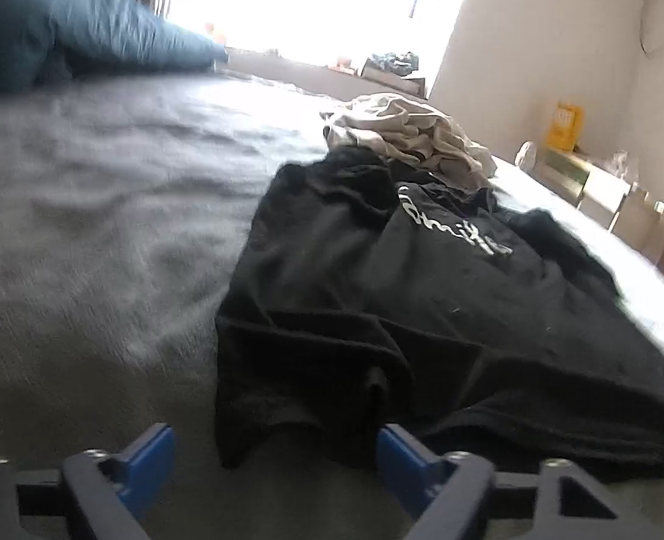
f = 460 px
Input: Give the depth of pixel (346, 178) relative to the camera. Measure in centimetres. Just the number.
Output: 49.9
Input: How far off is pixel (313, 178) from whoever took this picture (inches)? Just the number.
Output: 19.1
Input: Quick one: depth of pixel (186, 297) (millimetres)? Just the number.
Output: 244
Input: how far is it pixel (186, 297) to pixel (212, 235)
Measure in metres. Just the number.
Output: 0.084
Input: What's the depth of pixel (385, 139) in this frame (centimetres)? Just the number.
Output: 82.4
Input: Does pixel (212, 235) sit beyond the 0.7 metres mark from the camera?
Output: No.
